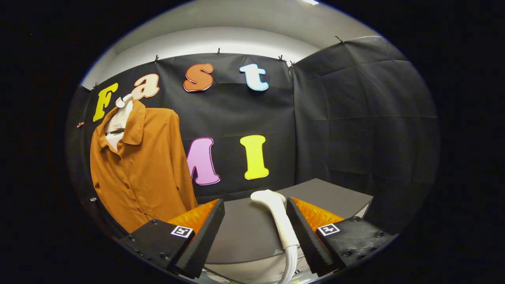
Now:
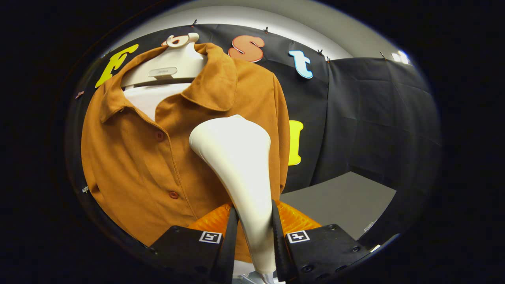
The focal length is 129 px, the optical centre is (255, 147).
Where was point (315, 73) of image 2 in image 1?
[273, 82]
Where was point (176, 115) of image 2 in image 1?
[123, 148]
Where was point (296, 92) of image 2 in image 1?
[254, 107]
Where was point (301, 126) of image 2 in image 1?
[263, 139]
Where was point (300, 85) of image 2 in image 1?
[257, 99]
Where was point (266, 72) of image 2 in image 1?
[166, 112]
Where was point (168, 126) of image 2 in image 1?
[121, 153]
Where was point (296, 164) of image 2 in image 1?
[264, 176]
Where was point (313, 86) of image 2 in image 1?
[273, 96]
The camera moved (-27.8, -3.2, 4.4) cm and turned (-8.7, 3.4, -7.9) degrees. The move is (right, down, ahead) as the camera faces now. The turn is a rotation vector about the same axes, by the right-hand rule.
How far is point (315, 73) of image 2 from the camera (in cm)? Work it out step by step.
In image 1: (273, 82)
Lens distortion: too large to triangulate
Estimated depth ~ 75.2 cm
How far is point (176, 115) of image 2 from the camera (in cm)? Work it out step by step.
In image 1: (123, 148)
Lens distortion: too large to triangulate
Estimated depth ~ 13.8 cm
